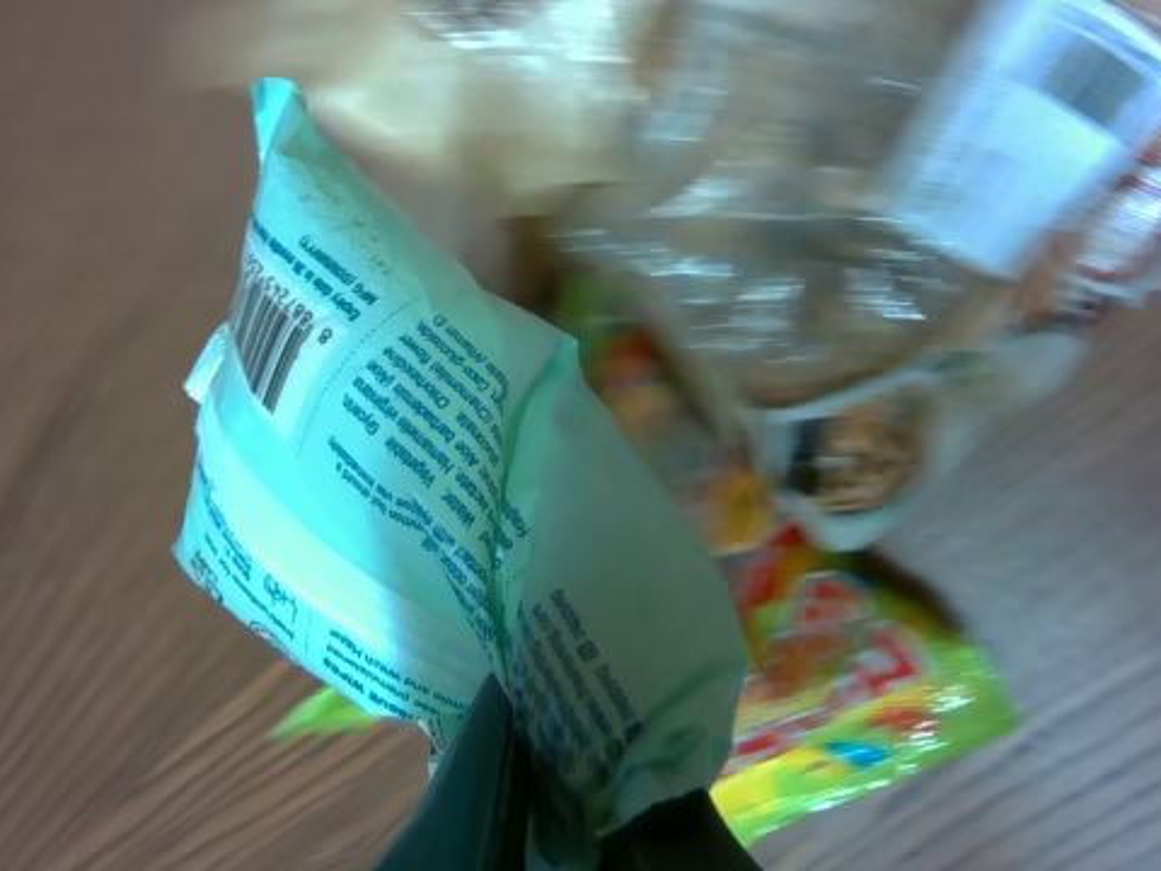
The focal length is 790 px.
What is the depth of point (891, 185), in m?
0.200
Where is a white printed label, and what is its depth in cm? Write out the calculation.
Location: (1065, 88)
Edge pixels: (951, 68), (1105, 189)
Apparent span = √((1105 − 951)² + (189 − 68)²) = 196 px
Real span ≈ 4.7 cm
Distance = focal length × real span / apparent span = 790 × 4.7 / 196 = 18.9 cm
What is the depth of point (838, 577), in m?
0.217
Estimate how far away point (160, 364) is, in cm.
25.9
